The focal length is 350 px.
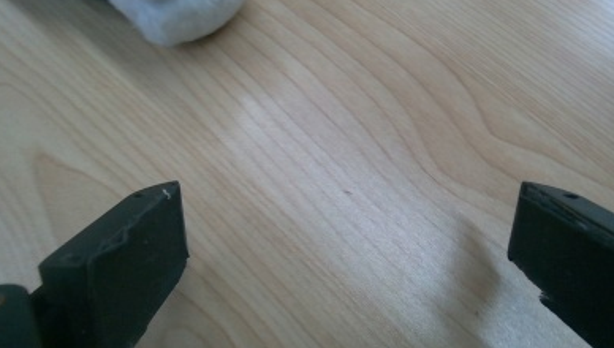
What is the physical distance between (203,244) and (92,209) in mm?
40

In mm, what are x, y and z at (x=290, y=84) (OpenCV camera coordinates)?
(-6, -34, 131)

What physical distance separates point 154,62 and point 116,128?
0.102ft

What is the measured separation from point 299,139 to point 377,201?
1.35 inches

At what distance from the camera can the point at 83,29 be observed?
14.4 cm

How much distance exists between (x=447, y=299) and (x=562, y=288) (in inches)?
1.37

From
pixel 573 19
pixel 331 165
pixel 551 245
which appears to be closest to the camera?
pixel 551 245

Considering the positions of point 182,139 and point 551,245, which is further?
point 182,139

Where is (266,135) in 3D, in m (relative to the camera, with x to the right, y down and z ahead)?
(-0.014, -0.014, 0.123)

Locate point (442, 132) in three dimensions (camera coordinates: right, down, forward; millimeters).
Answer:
(48, -15, 121)

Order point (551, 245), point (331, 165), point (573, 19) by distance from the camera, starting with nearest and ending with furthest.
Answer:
point (551, 245)
point (331, 165)
point (573, 19)

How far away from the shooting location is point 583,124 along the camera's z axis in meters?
0.12

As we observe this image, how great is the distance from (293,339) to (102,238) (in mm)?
60

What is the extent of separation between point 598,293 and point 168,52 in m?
0.15

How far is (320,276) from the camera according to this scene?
0.10 meters

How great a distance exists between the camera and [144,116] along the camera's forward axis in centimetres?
12.7

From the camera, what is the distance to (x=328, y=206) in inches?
4.42

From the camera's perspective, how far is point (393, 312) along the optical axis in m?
0.10

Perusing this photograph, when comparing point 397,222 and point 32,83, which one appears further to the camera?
point 32,83

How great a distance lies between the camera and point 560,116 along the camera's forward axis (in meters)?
0.12

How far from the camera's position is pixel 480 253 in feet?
0.34

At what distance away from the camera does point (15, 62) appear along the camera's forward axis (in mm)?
138

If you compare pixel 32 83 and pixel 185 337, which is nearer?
pixel 185 337
